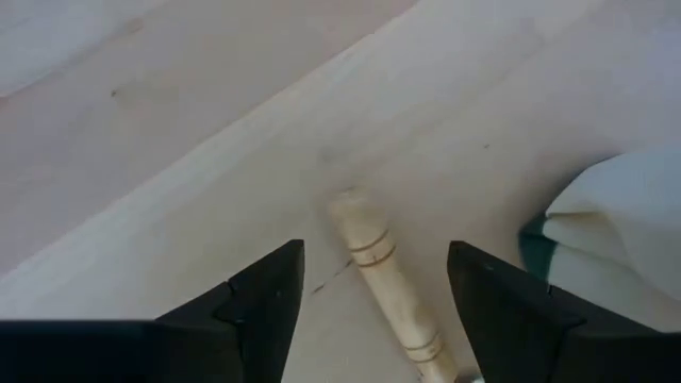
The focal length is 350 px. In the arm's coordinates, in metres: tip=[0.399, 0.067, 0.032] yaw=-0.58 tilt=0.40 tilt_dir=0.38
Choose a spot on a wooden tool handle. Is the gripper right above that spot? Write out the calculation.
Wooden tool handle: at (380, 278)
Spot straight below the gripper: (353, 241)
Error right in the image ≈ 0.010 m
Error up in the image ≈ -0.016 m
Image right, in the arm's axes = (cos(yaw), sin(yaw)) = (cos(-0.58), sin(-0.58)) = (0.836, -0.548)
Image up, in the arm's axes = (-sin(yaw), cos(yaw)) = (0.548, 0.836)
Move = error right × image right + error up × image up = 0.010 × (0.836, -0.548) + (-0.016) × (0.548, 0.836) = (0.000, -0.019) m
Goal = tip + move = (0.399, 0.067) + (0.000, -0.019) = (0.399, 0.048) m
Length of the move = √(0.000² + (-0.019)²) = 0.019 m
Lined up (within 0.02 m)? 0.019 < 0.02, so yes
